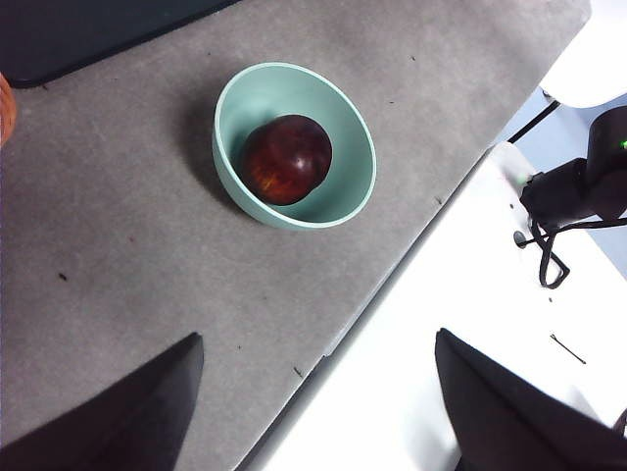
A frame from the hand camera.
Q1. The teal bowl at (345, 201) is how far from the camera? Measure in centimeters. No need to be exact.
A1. 32 cm.

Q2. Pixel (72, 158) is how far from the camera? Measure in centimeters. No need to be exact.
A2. 27 cm.

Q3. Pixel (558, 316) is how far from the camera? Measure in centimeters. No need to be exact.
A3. 47 cm.

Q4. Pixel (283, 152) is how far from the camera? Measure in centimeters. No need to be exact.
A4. 29 cm.

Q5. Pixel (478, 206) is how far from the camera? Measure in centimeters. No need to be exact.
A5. 46 cm.

